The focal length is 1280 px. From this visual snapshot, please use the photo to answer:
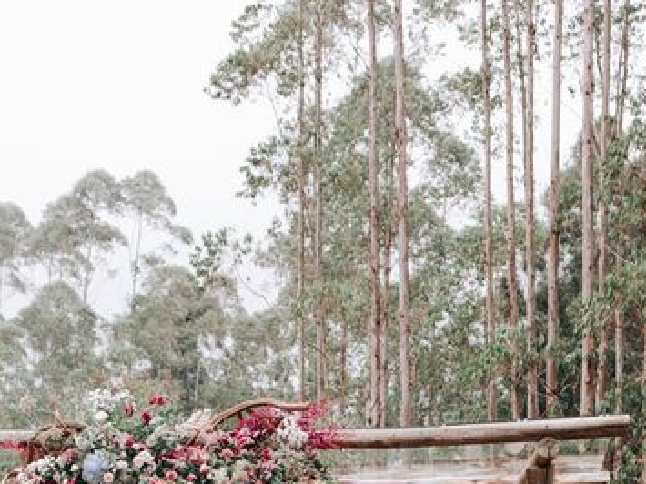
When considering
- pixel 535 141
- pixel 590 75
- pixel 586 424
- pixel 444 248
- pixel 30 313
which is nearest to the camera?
pixel 586 424

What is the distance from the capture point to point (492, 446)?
4.71m

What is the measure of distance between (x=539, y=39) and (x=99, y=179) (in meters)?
14.2

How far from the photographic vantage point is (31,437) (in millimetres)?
4239

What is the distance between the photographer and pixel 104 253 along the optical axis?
27.9 m

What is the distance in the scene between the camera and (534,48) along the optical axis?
15.0 meters

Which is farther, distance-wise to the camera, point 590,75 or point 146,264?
point 146,264

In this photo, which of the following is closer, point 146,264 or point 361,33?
point 361,33

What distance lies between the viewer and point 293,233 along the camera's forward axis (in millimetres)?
19745

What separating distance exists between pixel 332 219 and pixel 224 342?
6.21m

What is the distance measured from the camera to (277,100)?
18.0 m

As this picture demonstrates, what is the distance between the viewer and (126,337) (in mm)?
25503

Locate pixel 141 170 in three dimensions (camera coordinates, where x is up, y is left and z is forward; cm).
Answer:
(158, 399, 2805)

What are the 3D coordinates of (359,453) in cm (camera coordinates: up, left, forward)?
(-85, -15, 513)

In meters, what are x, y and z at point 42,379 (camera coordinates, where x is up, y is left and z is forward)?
(-2.76, 5.64, 25.68)

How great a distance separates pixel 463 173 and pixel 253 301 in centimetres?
575

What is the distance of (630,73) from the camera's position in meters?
16.8

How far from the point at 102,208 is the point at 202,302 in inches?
166

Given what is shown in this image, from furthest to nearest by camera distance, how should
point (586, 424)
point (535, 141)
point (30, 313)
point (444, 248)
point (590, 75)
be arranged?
point (30, 313) → point (444, 248) → point (535, 141) → point (590, 75) → point (586, 424)

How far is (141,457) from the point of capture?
159 inches

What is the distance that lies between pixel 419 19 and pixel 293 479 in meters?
13.6

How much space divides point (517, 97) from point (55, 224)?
46.9 ft

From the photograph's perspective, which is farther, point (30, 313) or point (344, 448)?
point (30, 313)
